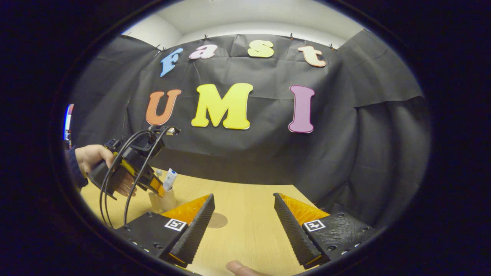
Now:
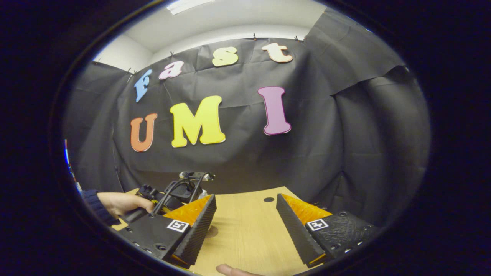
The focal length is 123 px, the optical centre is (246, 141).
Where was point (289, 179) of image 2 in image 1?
[299, 179]
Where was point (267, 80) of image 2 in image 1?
[299, 80]
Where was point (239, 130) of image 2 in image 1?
[264, 121]
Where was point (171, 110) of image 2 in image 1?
[198, 89]
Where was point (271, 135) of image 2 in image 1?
[294, 132]
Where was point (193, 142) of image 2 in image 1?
[215, 124]
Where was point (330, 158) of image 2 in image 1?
[341, 165]
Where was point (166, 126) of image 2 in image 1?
[189, 104]
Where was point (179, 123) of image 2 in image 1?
[204, 103]
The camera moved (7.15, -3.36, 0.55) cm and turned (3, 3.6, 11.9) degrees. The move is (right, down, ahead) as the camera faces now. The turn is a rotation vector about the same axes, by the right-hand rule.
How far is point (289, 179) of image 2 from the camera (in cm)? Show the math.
Match in image 1: (299, 179)
Lens distortion: too large to triangulate
Depth by eye ≈ 66.3 cm
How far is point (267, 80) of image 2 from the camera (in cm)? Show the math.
Match in image 1: (299, 80)
Lens distortion: too large to triangulate
Depth by eye ≈ 65.9 cm
